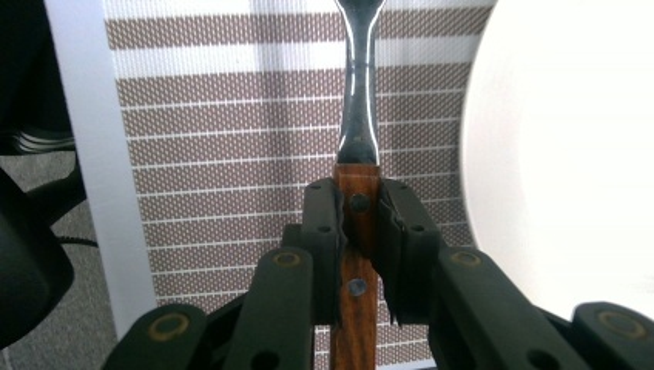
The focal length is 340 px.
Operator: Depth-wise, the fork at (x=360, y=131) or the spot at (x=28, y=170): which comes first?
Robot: fork at (x=360, y=131)
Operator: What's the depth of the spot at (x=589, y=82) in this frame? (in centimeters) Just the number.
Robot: 15.3
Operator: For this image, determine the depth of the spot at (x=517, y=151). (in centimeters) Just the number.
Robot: 13.5
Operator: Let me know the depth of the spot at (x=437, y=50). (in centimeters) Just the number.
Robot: 15.1
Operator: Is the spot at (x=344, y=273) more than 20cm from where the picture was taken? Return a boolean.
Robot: False
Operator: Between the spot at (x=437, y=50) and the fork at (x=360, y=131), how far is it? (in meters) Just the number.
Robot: 0.083
